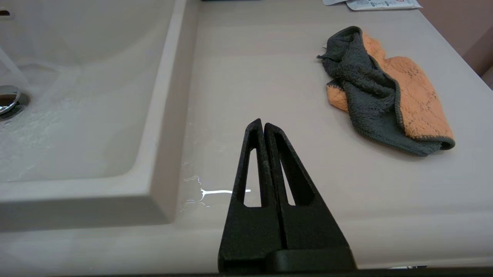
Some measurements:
Let's figure out how wide the towel is. [cm] Format: JSON
Answer: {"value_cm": 17.5}
Depth to the sink basin at (91, 141), please. [cm] Format: JSON
Answer: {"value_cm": 30.4}
camera to the towel distance pls
[cm] Format: JSON
Answer: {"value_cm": 27.0}
